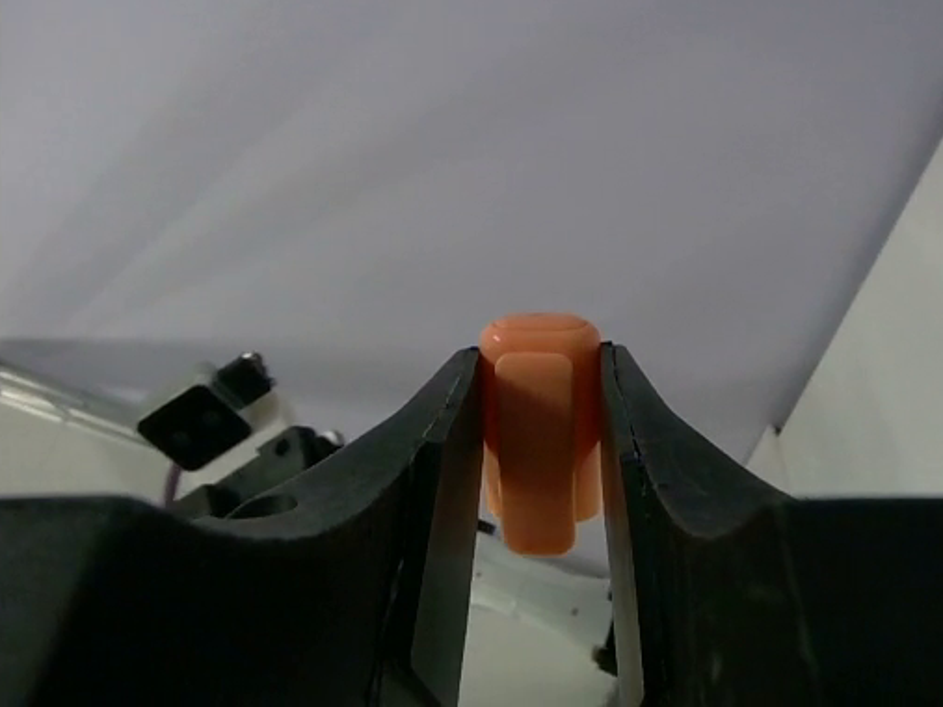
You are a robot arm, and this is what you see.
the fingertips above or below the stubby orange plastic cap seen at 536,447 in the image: above
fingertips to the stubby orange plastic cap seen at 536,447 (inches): 0.9
